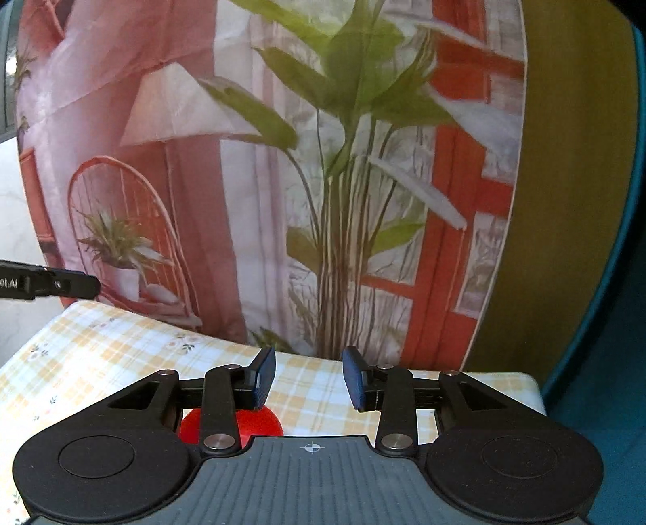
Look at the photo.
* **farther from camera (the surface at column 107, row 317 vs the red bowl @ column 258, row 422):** the surface at column 107, row 317
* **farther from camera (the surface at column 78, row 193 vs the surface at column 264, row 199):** the surface at column 78, row 193
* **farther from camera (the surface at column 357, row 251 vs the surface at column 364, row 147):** the surface at column 357, row 251
